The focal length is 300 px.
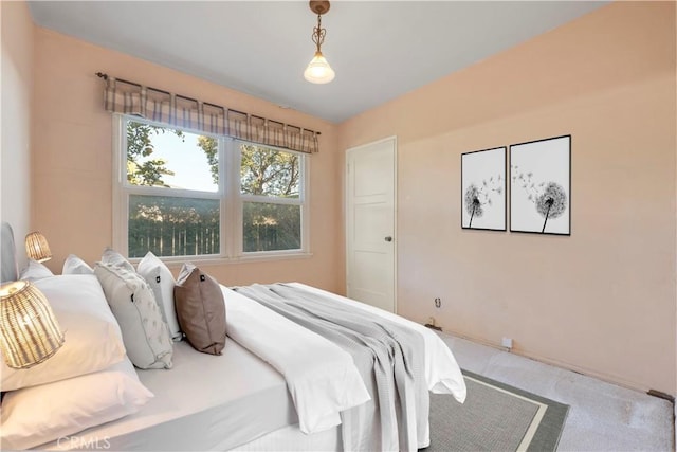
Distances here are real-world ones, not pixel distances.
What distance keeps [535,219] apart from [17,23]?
3.85 meters

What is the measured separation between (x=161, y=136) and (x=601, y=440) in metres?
3.96

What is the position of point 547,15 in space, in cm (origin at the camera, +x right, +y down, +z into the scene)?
(155, -156, 226)

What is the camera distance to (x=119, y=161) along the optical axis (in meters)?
2.77

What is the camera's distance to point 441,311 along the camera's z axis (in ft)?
10.4

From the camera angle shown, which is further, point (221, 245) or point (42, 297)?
point (221, 245)

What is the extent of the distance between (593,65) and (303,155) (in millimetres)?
2992

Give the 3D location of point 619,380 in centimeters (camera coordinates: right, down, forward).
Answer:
(194, 107, 211)

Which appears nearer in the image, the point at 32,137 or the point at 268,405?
the point at 268,405

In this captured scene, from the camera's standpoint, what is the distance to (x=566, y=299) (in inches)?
93.0

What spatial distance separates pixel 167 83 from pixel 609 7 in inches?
144

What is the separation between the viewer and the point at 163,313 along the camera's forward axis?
1.39 meters

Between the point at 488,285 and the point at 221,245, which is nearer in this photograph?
the point at 488,285

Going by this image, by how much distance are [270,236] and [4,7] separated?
2.70m

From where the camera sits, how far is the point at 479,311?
9.39ft

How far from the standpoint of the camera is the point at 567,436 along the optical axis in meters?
1.61

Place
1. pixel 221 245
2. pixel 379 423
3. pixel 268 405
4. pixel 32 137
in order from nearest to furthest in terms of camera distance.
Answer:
pixel 268 405
pixel 379 423
pixel 32 137
pixel 221 245

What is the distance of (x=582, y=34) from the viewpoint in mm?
2273

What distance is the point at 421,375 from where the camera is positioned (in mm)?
1390

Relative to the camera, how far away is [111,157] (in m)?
2.72

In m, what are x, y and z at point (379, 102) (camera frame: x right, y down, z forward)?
(0.50, -1.52, 3.73)

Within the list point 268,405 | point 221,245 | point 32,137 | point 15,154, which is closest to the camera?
point 268,405

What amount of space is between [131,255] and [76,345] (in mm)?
2309
